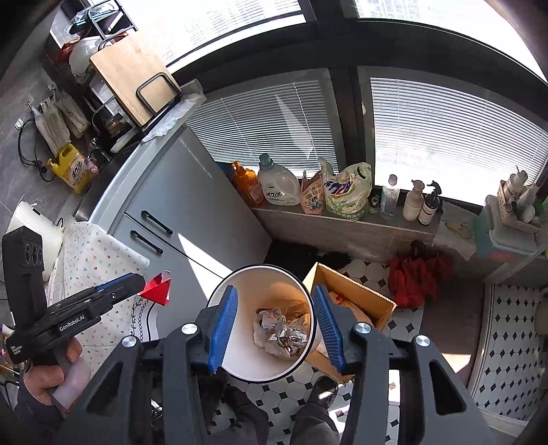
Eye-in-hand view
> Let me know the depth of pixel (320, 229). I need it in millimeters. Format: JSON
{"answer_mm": 913}
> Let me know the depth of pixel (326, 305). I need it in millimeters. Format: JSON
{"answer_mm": 98}
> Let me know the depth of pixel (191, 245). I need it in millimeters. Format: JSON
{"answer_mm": 666}
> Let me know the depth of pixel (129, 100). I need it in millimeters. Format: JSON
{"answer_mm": 386}
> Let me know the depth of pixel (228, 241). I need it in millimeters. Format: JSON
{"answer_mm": 843}
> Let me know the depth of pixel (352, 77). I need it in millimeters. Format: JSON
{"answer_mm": 397}
